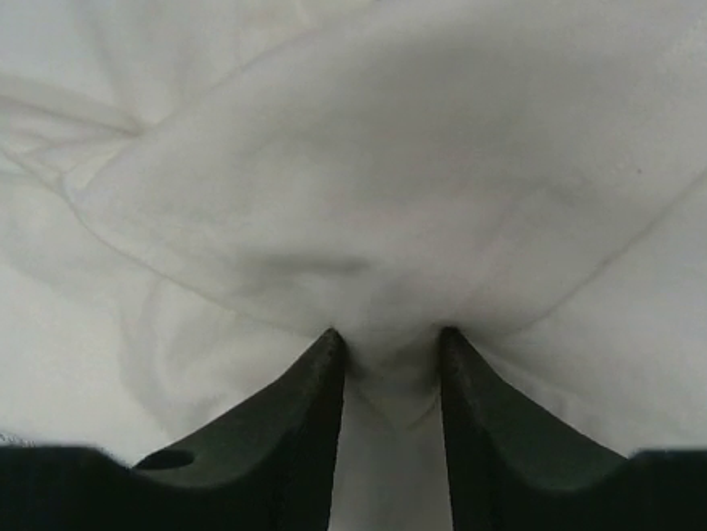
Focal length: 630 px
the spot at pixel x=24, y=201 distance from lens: 18 cm
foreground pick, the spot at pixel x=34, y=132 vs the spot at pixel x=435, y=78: the spot at pixel x=435, y=78
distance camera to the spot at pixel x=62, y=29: 17 cm
